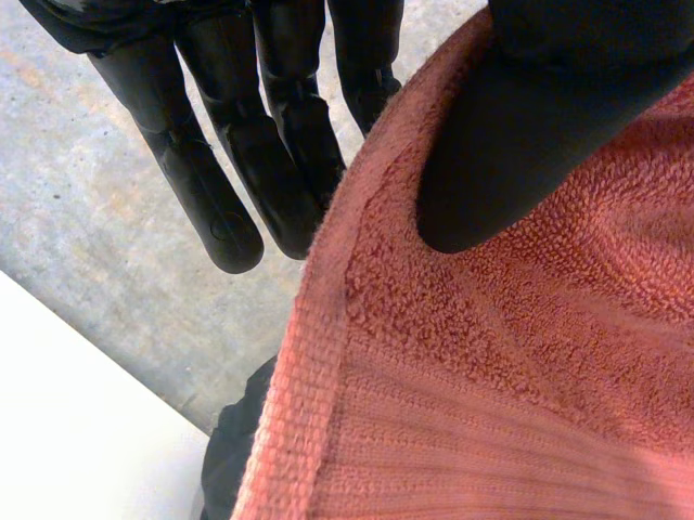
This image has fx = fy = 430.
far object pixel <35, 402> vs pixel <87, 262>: Pixel <87, 262>
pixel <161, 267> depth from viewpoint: 24.2 in
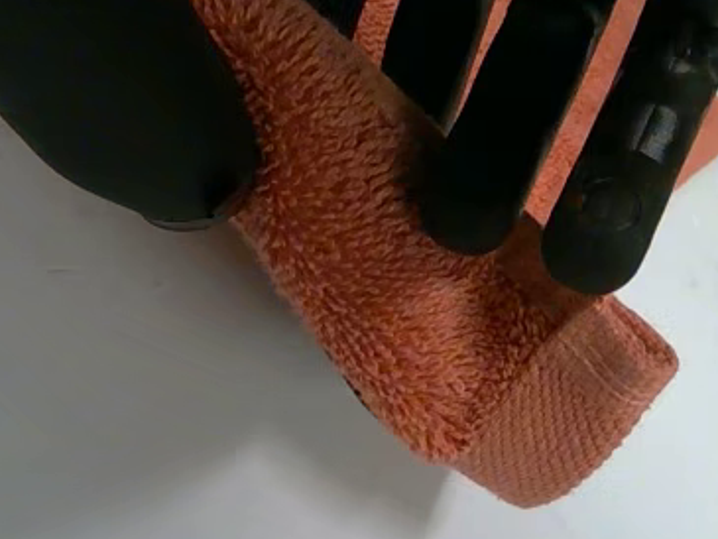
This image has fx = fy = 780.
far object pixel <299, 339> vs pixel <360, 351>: Pixel <299, 339>
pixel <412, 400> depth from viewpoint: 5.3 in
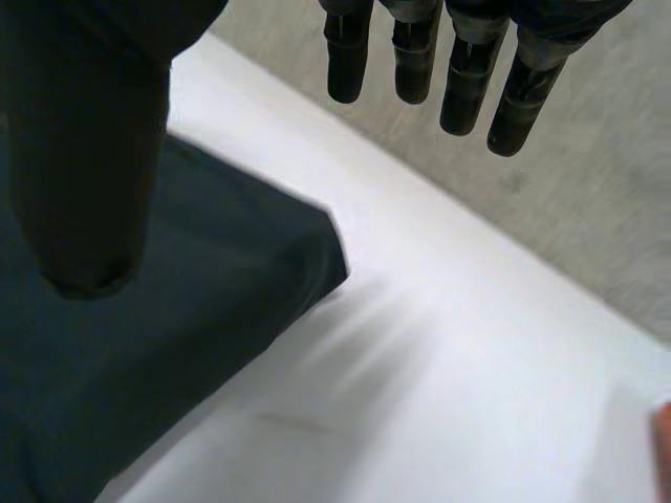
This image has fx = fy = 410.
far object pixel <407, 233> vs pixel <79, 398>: Pixel <407, 233>
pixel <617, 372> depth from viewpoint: 16.2 in
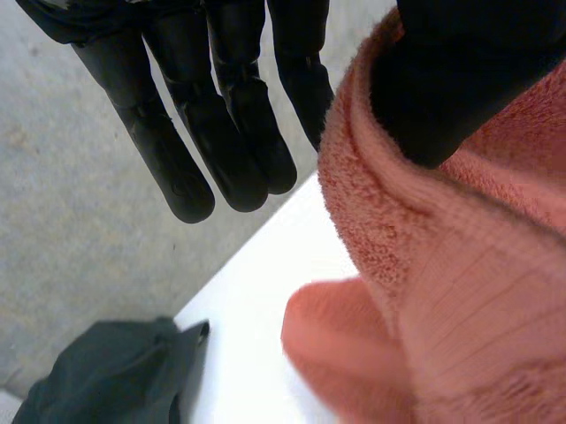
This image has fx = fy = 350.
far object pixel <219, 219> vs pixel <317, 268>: Pixel <219, 219>
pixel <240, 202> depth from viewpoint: 5.2 in
